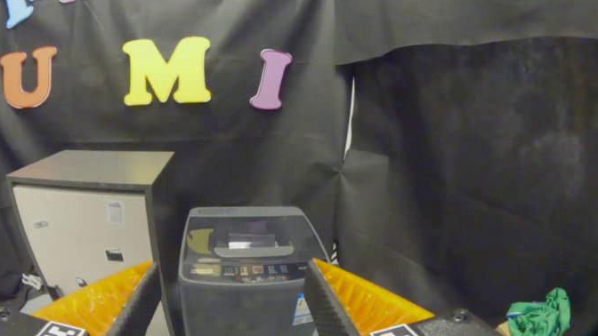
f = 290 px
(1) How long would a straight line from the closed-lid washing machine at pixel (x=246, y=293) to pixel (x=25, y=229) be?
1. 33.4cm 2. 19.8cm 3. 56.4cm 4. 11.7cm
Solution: 3
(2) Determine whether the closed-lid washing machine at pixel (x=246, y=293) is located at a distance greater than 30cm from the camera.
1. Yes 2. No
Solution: 1
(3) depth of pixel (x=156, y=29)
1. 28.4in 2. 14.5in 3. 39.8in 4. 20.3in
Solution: 1
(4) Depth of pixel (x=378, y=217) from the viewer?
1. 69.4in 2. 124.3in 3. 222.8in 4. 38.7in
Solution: 4
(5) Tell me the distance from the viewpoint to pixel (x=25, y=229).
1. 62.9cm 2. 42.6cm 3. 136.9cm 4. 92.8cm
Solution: 2
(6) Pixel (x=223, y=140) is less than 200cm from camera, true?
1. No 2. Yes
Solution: 2
